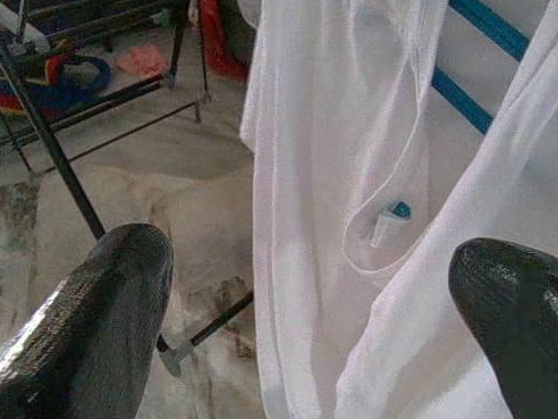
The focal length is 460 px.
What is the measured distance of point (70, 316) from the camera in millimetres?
64

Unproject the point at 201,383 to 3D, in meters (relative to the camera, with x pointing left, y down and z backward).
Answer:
(0.134, 0.301, -0.791)

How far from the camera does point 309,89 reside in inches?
12.71

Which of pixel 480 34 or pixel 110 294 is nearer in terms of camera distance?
pixel 110 294

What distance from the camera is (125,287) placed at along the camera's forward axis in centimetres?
7.3

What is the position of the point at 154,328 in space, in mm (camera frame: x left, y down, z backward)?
(24, 23, -90)

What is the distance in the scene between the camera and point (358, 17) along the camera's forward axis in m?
0.268

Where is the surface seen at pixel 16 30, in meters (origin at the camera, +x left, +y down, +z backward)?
(0.309, -0.211, -0.558)

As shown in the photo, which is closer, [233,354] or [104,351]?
[104,351]

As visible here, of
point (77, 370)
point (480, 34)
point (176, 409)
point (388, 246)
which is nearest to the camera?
point (77, 370)

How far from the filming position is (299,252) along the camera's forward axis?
37.4 centimetres

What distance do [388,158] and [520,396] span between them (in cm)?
21.3

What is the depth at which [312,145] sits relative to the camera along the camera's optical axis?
1.118 feet

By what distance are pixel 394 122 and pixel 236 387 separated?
2.128 ft

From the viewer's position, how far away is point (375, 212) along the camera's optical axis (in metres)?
0.294

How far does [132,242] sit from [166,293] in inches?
0.70

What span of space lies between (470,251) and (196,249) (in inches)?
35.98

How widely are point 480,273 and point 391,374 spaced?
221 millimetres

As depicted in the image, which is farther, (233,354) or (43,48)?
(233,354)

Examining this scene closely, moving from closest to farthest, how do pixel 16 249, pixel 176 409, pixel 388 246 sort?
pixel 388 246 → pixel 176 409 → pixel 16 249

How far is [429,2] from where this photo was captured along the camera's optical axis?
21.1 centimetres

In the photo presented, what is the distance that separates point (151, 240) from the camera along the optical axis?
8.8 cm

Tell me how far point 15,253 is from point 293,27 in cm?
89.1
